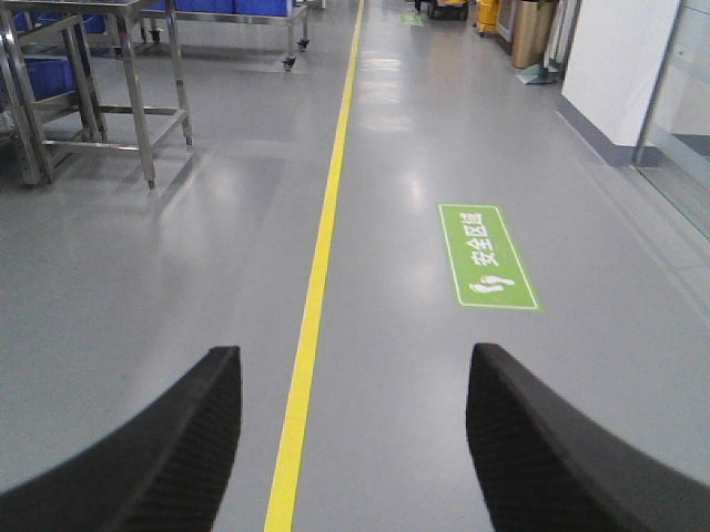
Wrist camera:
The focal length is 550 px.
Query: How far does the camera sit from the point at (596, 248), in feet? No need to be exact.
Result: 7 ft
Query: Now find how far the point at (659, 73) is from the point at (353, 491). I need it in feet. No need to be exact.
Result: 8 ft
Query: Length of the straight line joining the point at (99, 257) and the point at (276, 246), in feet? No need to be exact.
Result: 2 ft
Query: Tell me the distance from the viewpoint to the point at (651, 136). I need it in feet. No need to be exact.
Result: 9 ft
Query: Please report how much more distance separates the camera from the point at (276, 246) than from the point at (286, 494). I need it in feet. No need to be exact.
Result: 3 ft
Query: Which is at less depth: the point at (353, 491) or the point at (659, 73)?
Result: The point at (353, 491)
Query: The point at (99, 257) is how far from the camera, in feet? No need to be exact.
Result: 7 ft
